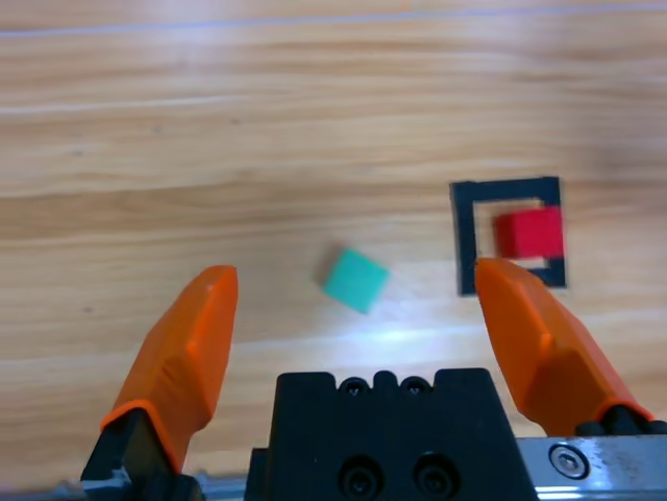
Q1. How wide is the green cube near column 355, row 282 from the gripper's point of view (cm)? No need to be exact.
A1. Best guess: 4 centimeters.

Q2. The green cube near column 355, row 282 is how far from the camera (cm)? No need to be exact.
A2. The depth is 32 centimeters.

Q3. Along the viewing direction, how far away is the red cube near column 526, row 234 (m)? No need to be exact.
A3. The red cube near column 526, row 234 sits about 0.33 meters away.

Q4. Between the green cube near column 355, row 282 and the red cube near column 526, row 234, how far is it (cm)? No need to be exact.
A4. ~15 centimeters

